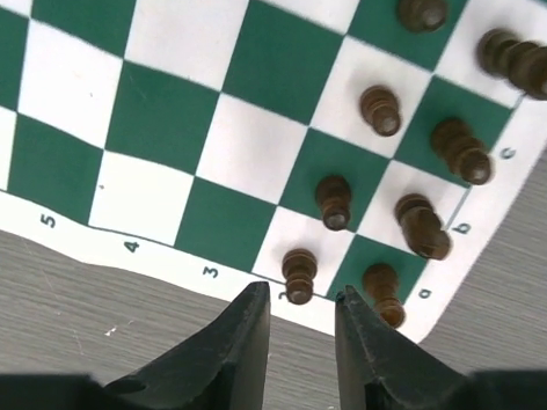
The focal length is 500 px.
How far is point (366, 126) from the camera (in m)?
0.202
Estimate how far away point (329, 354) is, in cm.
25.7
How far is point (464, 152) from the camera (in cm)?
17.5
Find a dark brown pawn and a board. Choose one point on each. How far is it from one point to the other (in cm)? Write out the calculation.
Dark brown pawn: pixel (457, 146), depth ≈ 18.1 cm
Board: pixel (115, 115), depth ≈ 19.6 cm
Offset across the image ≈ 13.0 cm
Depth offset = 19.6 - 18.1 = 1.5 cm
Distance = √(offset across the image² + depth offset²) = √(13.0² + 1.5²) = 13.1 cm
